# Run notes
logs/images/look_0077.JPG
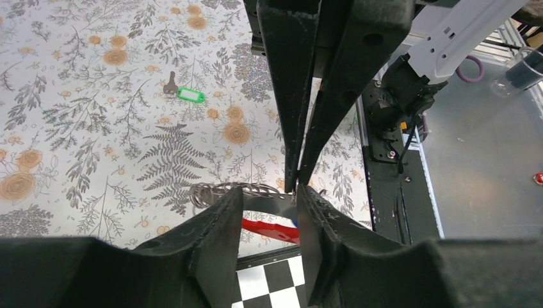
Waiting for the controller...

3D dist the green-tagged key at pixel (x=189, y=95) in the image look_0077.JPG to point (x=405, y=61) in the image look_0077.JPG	365 mm.
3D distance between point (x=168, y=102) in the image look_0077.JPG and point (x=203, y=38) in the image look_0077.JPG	177 mm.
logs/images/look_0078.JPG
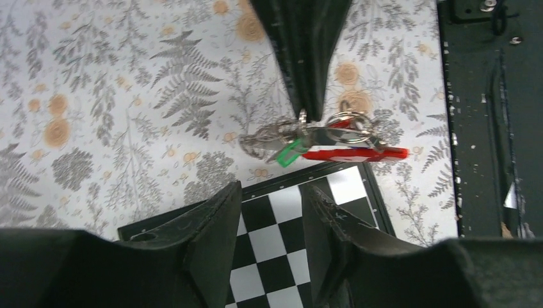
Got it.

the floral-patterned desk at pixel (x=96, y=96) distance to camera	387 mm.
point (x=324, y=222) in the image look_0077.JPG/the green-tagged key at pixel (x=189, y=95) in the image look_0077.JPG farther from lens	The green-tagged key at pixel (x=189, y=95) in the image look_0077.JPG.
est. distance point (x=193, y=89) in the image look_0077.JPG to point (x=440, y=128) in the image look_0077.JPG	516 mm.
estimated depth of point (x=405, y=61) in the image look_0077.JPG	432 mm.
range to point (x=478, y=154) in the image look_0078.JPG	320 mm.
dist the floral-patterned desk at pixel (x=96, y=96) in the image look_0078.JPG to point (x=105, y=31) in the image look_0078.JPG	97 mm.
